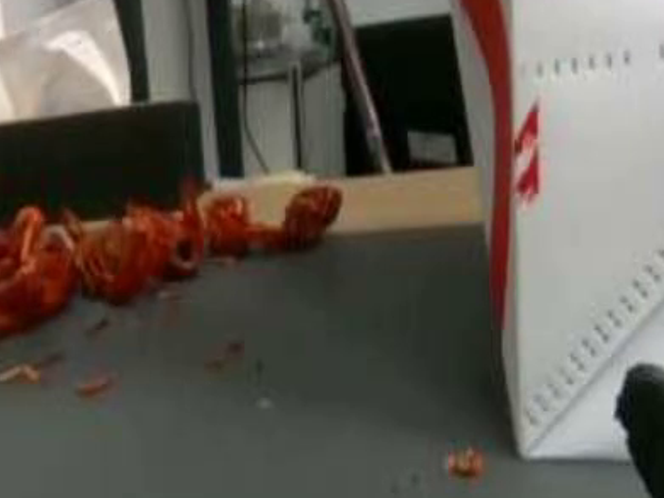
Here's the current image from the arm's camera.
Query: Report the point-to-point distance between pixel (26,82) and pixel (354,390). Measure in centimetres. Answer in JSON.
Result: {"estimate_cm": 57}
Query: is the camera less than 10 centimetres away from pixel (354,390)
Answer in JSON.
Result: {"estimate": false}
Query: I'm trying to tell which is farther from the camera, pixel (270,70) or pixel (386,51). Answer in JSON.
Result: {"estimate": "pixel (386,51)"}
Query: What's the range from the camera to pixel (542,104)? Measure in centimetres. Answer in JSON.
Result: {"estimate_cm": 26}
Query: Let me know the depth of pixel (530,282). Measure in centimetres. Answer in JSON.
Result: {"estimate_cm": 27}
